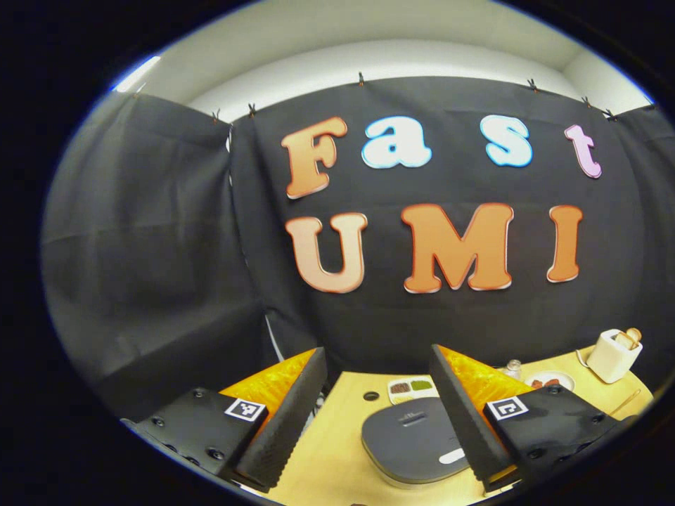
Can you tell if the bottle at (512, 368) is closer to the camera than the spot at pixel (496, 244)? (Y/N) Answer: Y
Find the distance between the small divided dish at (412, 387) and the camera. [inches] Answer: 23.9 inches
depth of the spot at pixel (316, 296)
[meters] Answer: 0.884 meters
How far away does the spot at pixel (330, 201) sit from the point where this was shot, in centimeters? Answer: 77.0 centimeters
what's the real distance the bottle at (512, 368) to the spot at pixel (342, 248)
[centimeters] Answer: 69.3 centimeters
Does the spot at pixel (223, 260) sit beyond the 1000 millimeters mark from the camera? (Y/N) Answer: N
